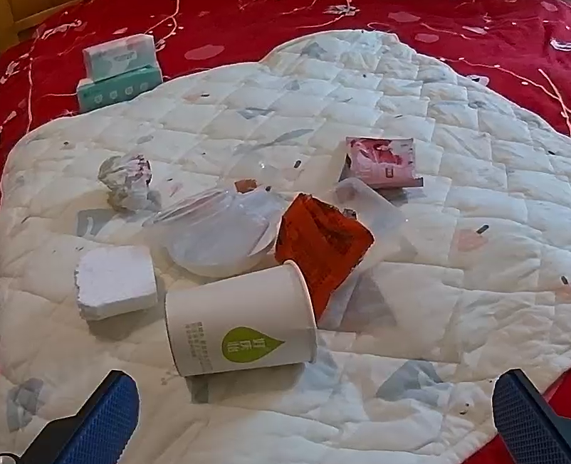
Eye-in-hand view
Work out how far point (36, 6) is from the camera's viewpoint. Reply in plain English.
I'd say 144.1 cm.
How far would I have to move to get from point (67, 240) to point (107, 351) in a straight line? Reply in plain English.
Looks like 14.5 cm.
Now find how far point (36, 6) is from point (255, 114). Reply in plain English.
They're about 153.4 cm apart.
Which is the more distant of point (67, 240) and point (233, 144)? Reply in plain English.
Probably point (233, 144).
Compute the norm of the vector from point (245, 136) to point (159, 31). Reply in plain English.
~75.5 cm
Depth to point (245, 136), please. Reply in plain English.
Roughly 54.4 cm.
